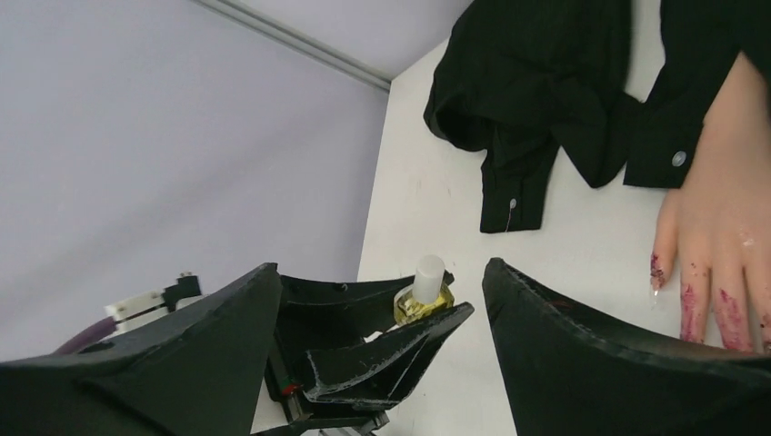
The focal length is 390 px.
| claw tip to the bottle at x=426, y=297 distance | 9.1 centimeters |
